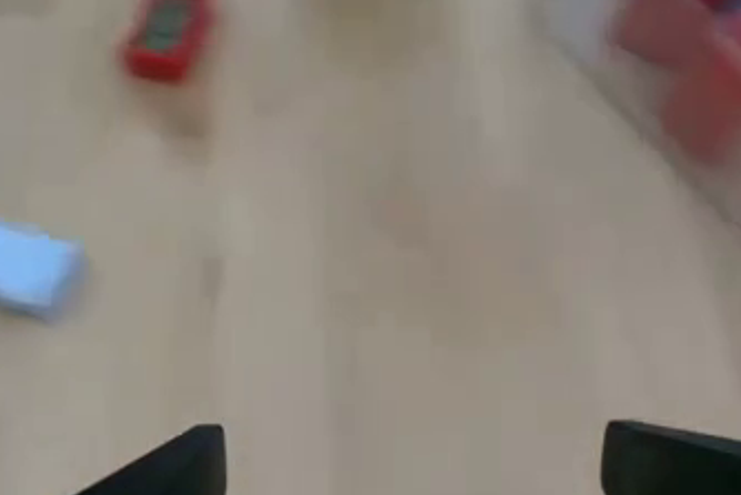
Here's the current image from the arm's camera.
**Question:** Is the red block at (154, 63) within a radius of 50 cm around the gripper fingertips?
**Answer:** yes

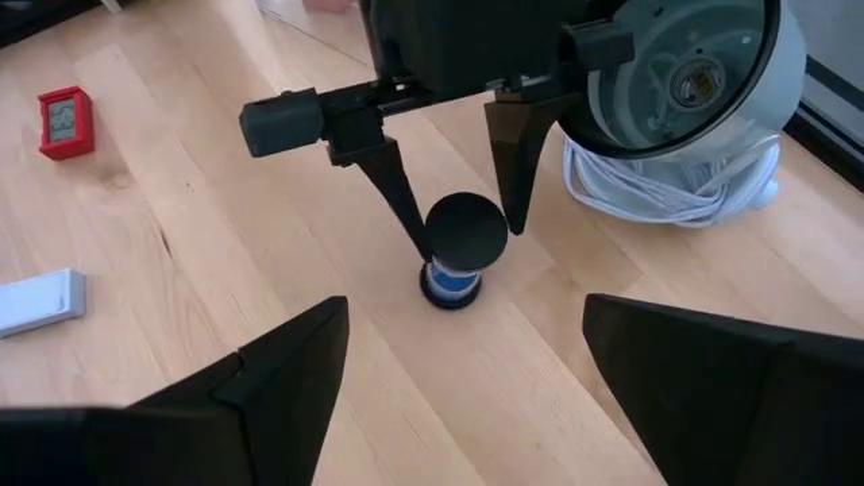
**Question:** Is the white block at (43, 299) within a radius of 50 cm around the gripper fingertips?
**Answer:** yes

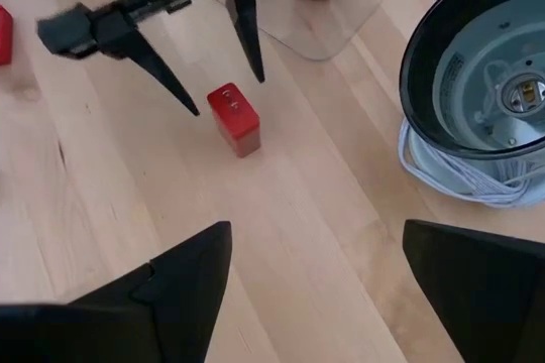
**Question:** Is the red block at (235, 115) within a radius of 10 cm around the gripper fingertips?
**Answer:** no

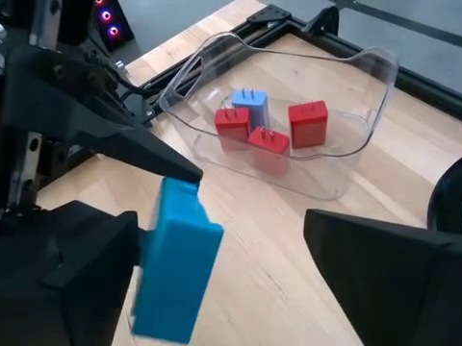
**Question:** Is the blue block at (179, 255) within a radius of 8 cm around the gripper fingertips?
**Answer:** yes

